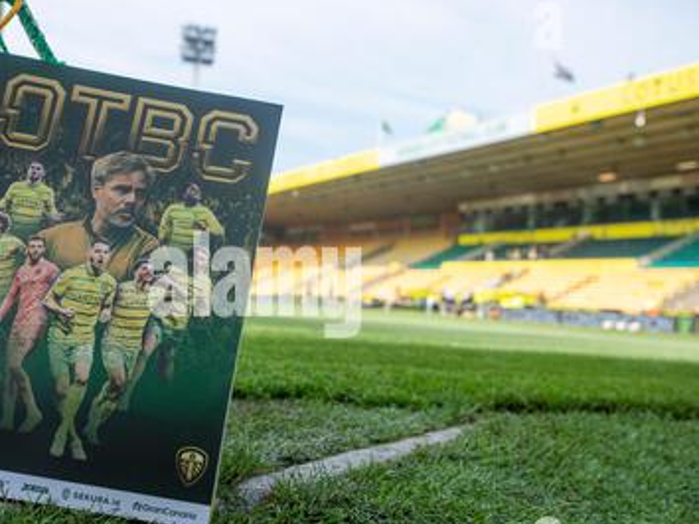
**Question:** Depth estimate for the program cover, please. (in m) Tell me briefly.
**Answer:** That's 0.650 m.

